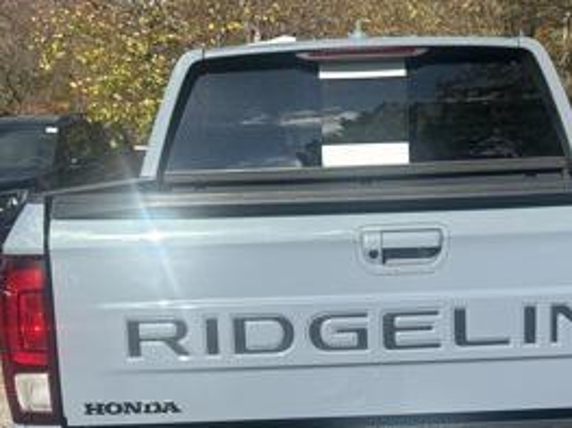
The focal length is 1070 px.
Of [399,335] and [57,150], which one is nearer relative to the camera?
[399,335]

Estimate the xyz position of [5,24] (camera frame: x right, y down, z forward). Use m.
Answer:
(-8.50, -5.69, 34.05)

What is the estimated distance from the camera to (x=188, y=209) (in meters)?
2.97

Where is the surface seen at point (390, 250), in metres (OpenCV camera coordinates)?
(0.29, 0.10, 2.96)

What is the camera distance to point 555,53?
123ft

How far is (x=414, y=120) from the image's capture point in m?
4.33

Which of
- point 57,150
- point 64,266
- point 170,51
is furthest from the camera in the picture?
point 170,51

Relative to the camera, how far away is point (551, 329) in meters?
2.97

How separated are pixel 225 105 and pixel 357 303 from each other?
173 centimetres

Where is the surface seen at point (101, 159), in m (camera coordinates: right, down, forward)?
(-2.37, -0.68, 14.15)

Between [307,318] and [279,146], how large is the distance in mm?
1549

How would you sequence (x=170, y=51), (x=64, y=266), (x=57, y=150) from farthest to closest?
(x=170, y=51)
(x=57, y=150)
(x=64, y=266)

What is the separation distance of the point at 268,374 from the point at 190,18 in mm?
15458

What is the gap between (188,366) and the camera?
9.87ft

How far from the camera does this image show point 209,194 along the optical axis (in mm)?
3154

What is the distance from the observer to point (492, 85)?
4483mm

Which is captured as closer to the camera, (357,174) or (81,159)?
(357,174)

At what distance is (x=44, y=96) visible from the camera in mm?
44003

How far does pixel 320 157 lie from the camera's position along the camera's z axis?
4.40 metres

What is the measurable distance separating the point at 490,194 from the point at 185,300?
0.89 meters

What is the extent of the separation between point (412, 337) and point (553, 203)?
0.54 m

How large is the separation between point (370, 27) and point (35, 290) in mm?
21034
